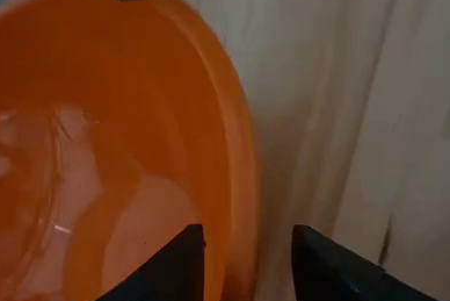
How much left-right adjustment before the fingers are lined up with the orange bowl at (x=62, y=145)?
A) 0.10 metres to the right B) 0.10 metres to the left
Answer: B
if the hand moves 0.071 metres straight ahead, does it still fall short of the orange bowl
A) No B) Yes
Answer: B
